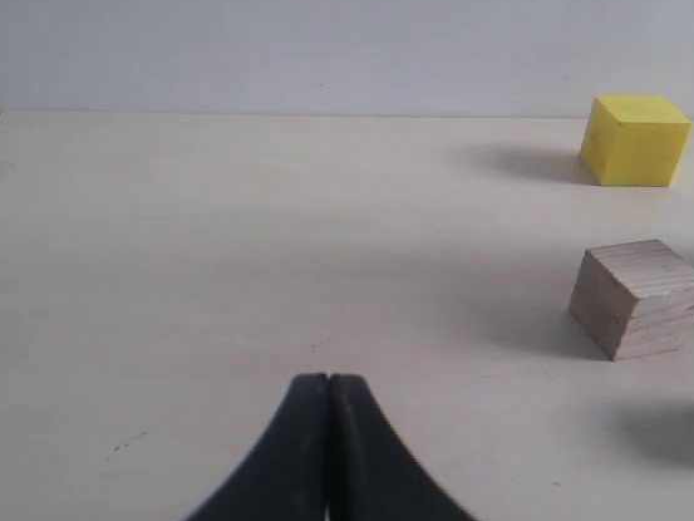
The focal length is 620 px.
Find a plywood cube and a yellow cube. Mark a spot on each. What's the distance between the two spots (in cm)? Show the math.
Plywood cube: at (638, 299), depth ≈ 34.0 cm
Yellow cube: at (635, 138), depth ≈ 51.0 cm
Difference across the image ≈ 14.5 cm
Depth difference = 51.0 - 34.0 = 17.0 cm
Distance = √(difference across the image² + depth difference²) = √(14.5² + 17.0²) = 22.3 cm
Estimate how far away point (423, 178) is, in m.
0.552
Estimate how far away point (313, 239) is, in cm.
47.4
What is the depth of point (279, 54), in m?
0.627
